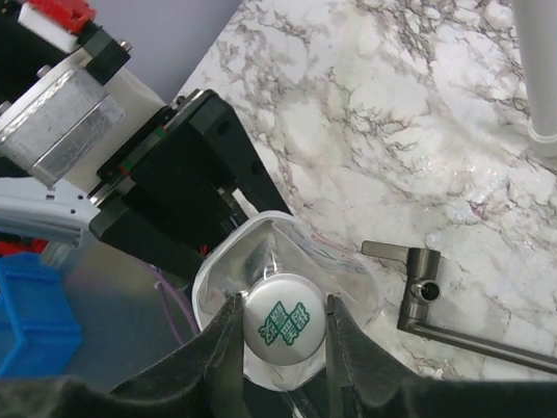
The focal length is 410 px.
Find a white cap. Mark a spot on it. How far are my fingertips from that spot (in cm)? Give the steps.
Where the fingertips would meet: pixel (290, 306), depth ≈ 14.9 cm
White cap: pixel (284, 311), depth ≈ 13.3 cm
Forward = object depth - fingertip depth = 13.3 - 14.9 = -1.6 cm
Right of the fingertips ≈ -0.1 cm
Down from the fingertips ≈ 0.0 cm
Straight-line distance = sqrt(forward^2 + right^2 + down^2) = sqrt((-1.6)^2 + (-0.1)^2 + 0.0^2) = 1.6 cm
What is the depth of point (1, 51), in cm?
18.4
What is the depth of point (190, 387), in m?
0.07
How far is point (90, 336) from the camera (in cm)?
73.1
